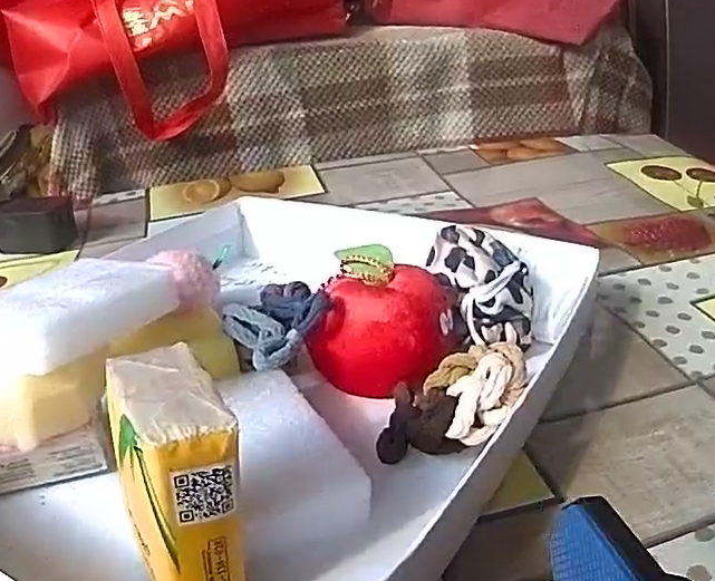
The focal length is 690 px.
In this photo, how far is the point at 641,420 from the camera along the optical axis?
284 mm

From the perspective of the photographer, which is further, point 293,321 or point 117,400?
point 293,321

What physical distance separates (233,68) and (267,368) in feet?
1.816

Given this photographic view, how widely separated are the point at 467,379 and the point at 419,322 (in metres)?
0.042

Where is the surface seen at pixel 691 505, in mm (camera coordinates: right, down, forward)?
(129, 79, 231)

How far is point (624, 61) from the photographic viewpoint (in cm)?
77.4

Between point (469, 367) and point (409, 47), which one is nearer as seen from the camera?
point (469, 367)

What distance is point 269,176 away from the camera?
2.095 feet

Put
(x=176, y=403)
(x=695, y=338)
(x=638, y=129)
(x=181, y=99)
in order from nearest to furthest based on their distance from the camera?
(x=176, y=403), (x=695, y=338), (x=181, y=99), (x=638, y=129)

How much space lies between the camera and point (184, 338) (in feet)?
0.975

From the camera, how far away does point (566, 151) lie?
26.20 inches

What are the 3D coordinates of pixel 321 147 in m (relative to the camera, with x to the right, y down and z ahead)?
(-0.039, -0.166, 0.786)

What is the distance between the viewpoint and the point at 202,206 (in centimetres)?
59.0

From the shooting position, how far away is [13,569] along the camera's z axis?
0.207 meters

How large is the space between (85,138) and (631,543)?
760 millimetres

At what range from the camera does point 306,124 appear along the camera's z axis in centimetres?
77.4

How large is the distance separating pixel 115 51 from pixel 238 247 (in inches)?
13.58

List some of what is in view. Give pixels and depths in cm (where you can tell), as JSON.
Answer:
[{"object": "yellow sponge", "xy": [42, 400], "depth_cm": 22.5}, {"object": "grey knot", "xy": [271, 322], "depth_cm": 28.7}, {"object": "red plush apple", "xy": [383, 328], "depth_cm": 28.7}, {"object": "black-and-white fabric ball", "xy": [477, 267], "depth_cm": 30.3}, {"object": "white tray", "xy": [550, 356]}, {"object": "brown-and-cream rope knot", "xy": [455, 400]}]
